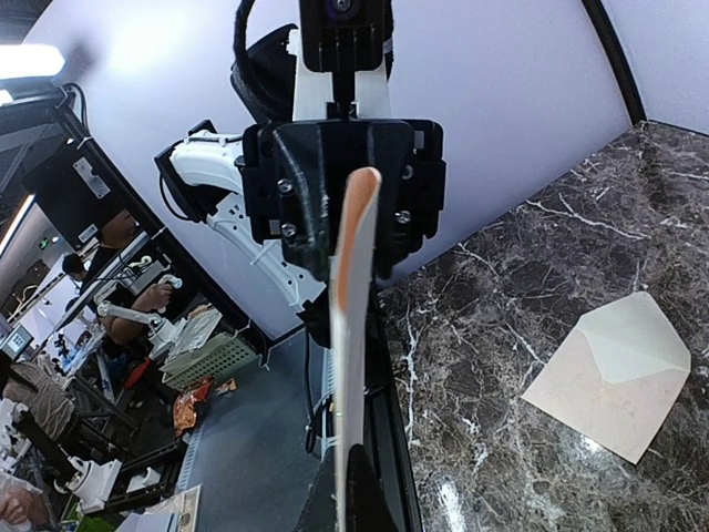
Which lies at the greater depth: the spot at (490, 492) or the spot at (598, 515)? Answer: The spot at (490, 492).
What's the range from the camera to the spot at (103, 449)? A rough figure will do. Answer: 2.3 m.
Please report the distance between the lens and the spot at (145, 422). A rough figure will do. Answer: 2.9 m.
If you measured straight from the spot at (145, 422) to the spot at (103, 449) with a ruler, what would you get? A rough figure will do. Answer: 0.6 m.
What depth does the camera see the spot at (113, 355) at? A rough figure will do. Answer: 2.8 m.
